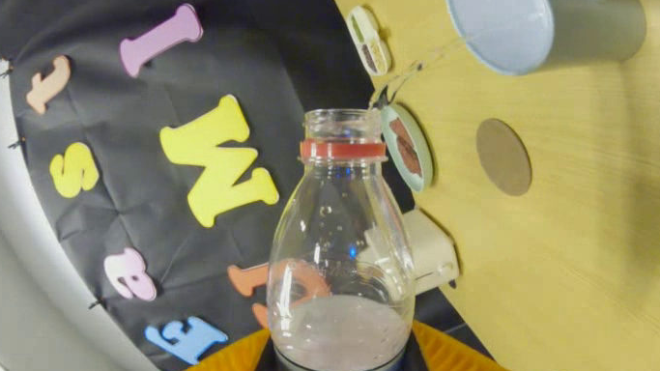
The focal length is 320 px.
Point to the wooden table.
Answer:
(625,230)

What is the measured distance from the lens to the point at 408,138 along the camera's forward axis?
2.060 ft

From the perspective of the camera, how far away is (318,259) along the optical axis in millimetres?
99

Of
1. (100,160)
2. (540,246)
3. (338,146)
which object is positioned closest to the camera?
(338,146)

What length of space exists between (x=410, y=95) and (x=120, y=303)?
1.36 meters

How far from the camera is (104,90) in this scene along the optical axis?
32.68 inches

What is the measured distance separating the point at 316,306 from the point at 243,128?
2.663 feet

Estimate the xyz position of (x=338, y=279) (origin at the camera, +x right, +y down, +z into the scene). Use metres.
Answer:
(0.003, 0.035, 0.098)

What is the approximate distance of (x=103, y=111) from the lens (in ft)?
2.79

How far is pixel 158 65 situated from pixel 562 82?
0.99m

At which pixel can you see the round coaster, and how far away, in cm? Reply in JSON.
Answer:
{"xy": [503, 156], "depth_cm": 37.7}

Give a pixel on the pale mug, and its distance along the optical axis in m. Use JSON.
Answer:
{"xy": [530, 13], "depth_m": 0.108}

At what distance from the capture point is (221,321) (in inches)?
39.24

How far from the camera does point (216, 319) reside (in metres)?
1.00

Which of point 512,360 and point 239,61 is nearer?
point 512,360

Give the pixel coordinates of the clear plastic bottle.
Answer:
(341, 278)

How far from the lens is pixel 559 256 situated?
313mm

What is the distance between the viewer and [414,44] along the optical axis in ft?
1.52

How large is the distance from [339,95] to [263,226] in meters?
0.47

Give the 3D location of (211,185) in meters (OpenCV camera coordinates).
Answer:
(-0.348, -0.005, 0.884)

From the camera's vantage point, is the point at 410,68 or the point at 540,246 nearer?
the point at 540,246
